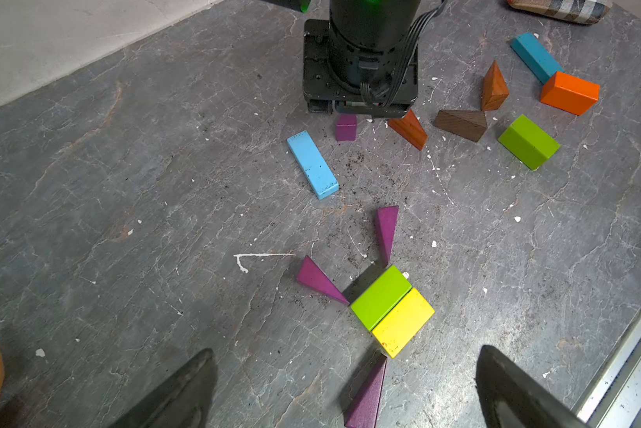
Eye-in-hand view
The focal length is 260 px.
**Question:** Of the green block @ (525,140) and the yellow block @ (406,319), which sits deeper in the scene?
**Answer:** the green block

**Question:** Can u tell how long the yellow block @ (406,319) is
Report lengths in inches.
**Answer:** about 2.3 in

